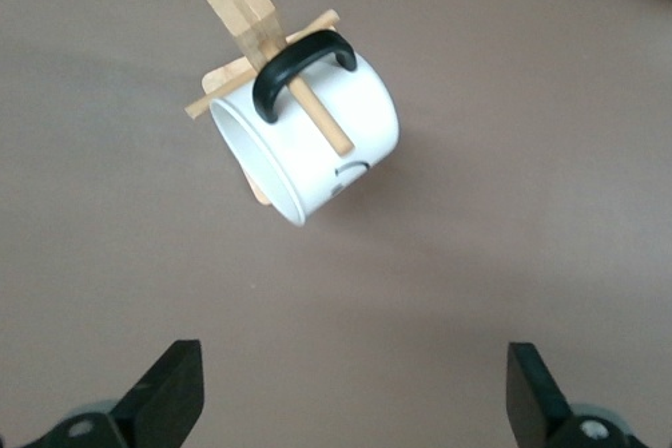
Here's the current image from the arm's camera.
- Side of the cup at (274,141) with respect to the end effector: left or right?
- Should be left.
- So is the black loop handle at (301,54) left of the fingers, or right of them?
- I'd say left.
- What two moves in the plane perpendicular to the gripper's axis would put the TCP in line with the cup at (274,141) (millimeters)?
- The alignment correction needed for the cup at (274,141) in the end effector's frame is 53 millimeters to the left and 69 millimeters up.
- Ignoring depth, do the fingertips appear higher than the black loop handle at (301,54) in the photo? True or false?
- False.
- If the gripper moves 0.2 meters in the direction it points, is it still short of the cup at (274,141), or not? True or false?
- False
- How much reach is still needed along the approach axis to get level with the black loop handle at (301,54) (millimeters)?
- 113 millimeters.
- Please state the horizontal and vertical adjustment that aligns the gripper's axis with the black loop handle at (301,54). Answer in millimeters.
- It's 34 millimeters to the left and 115 millimeters up.
